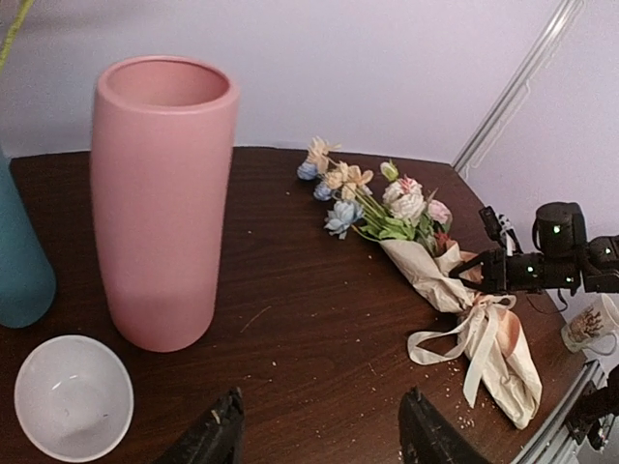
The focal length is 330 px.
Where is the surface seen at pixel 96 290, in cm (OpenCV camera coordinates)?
(-26.5, 5.9, 32.2)

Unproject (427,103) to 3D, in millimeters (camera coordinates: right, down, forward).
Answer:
(267, -338, 723)

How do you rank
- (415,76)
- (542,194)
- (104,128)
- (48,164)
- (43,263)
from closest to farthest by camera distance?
(104,128)
(43,263)
(48,164)
(415,76)
(542,194)

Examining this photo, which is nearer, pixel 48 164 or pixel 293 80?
pixel 48 164

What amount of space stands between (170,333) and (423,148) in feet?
2.612

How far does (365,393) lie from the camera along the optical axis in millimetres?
372

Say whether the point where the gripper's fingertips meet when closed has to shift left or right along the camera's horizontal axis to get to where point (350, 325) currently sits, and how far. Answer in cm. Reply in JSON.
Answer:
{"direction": "right", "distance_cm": 4.2}

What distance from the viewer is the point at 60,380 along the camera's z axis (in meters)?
0.226

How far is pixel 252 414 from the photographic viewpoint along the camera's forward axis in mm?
309

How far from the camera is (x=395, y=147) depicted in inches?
31.55

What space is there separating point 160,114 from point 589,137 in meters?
0.924

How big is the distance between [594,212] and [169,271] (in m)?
0.908

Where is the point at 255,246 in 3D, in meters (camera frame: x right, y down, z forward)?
(-0.090, 0.008, 0.459)

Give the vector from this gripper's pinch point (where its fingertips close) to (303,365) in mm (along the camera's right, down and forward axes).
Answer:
(-19, 96, 276)

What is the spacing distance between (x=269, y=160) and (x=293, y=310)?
315 mm

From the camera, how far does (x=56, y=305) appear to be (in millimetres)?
287

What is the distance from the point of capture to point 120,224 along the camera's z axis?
177mm

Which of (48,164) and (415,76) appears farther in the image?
(415,76)

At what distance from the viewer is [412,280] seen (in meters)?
0.509

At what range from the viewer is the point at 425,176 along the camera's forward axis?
2.669 feet

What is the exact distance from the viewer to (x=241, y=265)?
1.410 ft

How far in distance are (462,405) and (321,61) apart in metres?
0.624

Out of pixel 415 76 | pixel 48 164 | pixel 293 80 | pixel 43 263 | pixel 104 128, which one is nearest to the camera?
pixel 104 128

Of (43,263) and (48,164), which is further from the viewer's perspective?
(48,164)

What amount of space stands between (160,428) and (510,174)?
996 millimetres

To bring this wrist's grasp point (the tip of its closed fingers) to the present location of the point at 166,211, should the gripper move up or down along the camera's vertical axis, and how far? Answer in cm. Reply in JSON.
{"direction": "up", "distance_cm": 7.0}

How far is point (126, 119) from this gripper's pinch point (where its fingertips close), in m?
0.152
